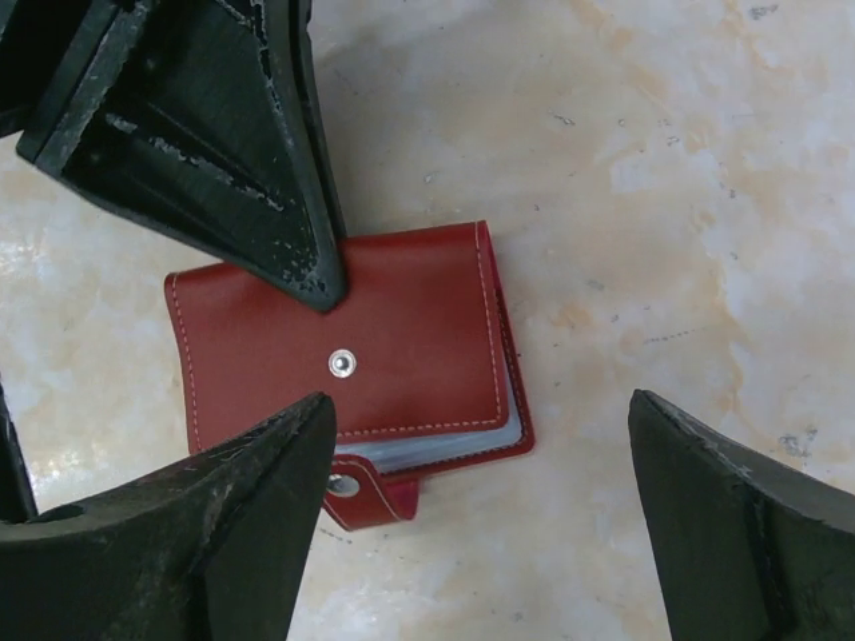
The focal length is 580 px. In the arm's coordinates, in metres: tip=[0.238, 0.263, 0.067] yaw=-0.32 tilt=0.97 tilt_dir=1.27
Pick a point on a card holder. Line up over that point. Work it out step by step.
Card holder: at (358, 347)
Where the gripper would land: (486, 400)
Gap right in the image: about -0.040 m
Gap up in the image: about 0.016 m
Image right, in the arm's axes = (cos(yaw), sin(yaw)) = (cos(-0.32), sin(-0.32)) = (0.949, -0.315)
Image up, in the arm's axes = (-sin(yaw), cos(yaw)) = (0.315, 0.949)
Move = gap right * image right + gap up * image up = -0.040 * (0.949, -0.315) + 0.016 * (0.315, 0.949) = (-0.033, 0.028) m
Goal = tip + move = (0.238, 0.263) + (-0.033, 0.028) = (0.205, 0.291) m
Distance to move = sqrt((-0.033)^2 + 0.028^2) = 0.043 m
Lined up before the move (within 0.02 m)? 0.043 >= 0.02, so no
